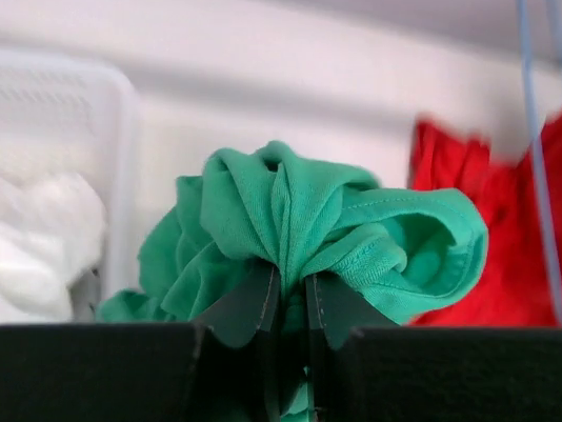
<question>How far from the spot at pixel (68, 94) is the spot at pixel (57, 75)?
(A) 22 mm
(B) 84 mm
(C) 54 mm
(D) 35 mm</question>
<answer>A</answer>
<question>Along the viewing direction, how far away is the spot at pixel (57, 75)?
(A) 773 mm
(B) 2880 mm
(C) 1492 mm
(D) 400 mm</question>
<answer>D</answer>
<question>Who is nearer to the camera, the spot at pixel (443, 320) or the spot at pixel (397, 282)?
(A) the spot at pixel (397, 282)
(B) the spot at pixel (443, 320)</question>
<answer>A</answer>
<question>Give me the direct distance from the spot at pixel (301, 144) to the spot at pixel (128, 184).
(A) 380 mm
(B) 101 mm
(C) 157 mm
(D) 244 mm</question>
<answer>D</answer>
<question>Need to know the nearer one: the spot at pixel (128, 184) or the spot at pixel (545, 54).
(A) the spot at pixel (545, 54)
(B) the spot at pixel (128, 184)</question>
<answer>B</answer>
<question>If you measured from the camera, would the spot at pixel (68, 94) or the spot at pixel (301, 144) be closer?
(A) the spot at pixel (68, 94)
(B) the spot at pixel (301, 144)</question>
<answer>A</answer>
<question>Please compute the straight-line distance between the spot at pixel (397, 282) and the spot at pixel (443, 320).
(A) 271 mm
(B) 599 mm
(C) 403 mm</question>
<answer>C</answer>
